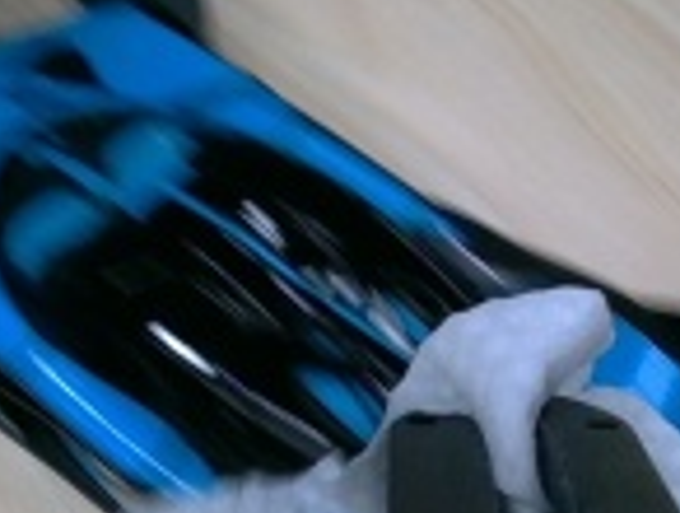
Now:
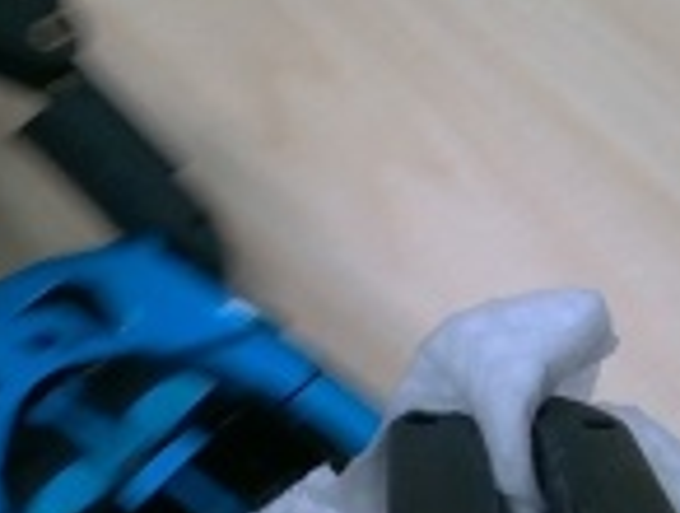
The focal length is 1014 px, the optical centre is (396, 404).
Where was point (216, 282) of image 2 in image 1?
[196, 43]
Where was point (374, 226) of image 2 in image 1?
[350, 27]
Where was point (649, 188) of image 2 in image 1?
[620, 0]
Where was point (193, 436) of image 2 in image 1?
[183, 162]
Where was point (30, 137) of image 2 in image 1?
out of view
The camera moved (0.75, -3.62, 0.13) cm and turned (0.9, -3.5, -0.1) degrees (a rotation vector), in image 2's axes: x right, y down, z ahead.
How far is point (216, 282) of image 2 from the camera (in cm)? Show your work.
Same point in image 1: (196, 43)
Lens distortion: small
With the camera's turn undone = (196, 43) rotated by (-0.9, 3.5, 0.1) degrees = (261, 64)
Parallax in y = 64 − 282 = -218 px
Pixels from centre = 64 − 404 = -340 px
Depth = (focal length × move down − pixels from centre × move ahead) ÷ parallax = (1014 × (-3.62) − (-340) × 0.13) ÷ (-218) = (-3670.68 − (-44.2)) ÷ (-218) = -3626.48 ÷ (-218) = 16.6 cm
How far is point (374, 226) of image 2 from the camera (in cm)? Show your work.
Same point in image 1: (350, 27)
Lens distortion: small
With the camera's turn undone = (350, 27) rotated by (-0.9, 3.5, 0.1) degrees = (413, 45)
Parallax in y = 45 − 226 = -181 px
Pixels from centre = 45 − 404 = -359 px
Depth = (focal length × move down − pixels from centre × move ahead) ÷ parallax = (1014 × (-3.62) − (-359) × 0.13) ÷ (-181) = (-3670.68 − (-46.67)) ÷ (-181) = -3624.01 ÷ (-181) = 20.0 cm
